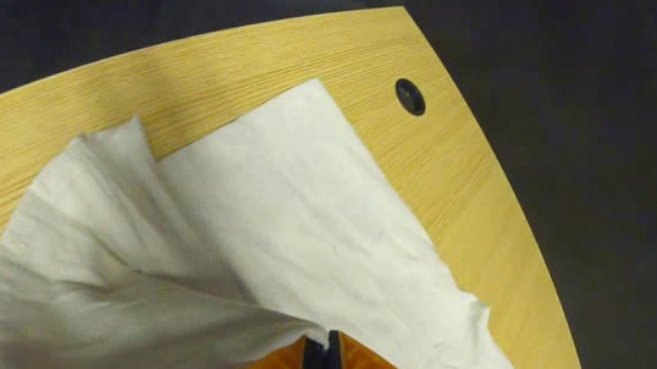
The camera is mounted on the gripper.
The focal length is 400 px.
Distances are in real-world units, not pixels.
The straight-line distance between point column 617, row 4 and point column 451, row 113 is 12.8 in.
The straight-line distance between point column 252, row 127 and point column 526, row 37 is 16.4 in.
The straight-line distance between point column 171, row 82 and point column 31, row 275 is 8.2 in.
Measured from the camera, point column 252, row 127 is 13.2 in away.
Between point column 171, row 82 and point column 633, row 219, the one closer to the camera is point column 171, row 82.
